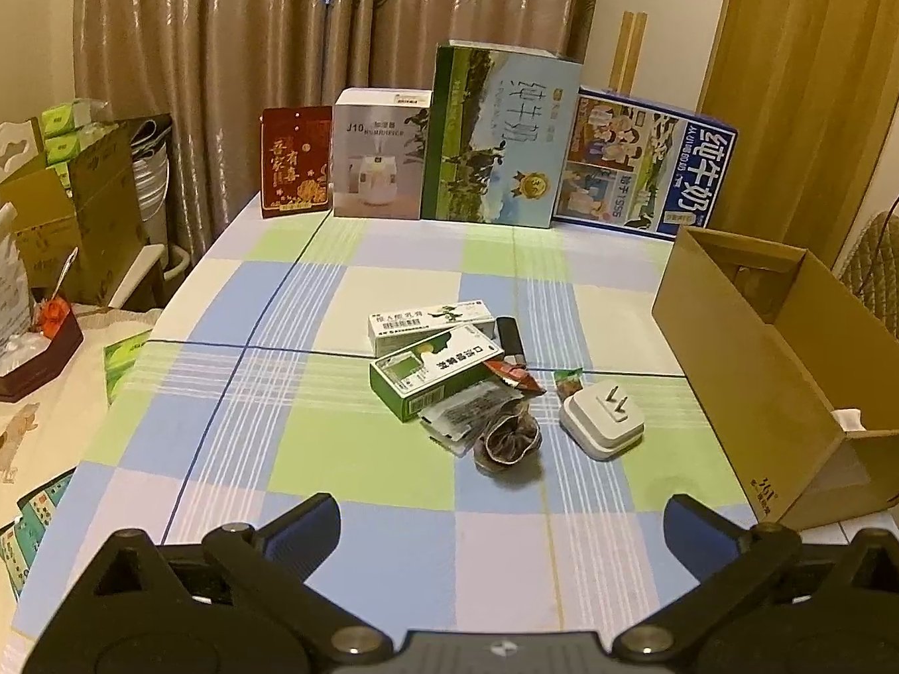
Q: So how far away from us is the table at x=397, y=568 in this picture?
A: It's roughly 32.1 centimeters from the lens.
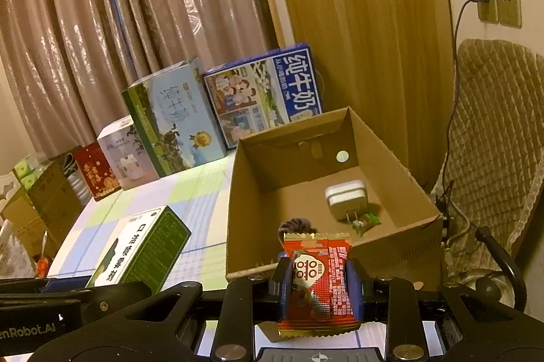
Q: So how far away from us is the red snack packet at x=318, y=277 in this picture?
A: It's roughly 14.0 centimeters from the lens.
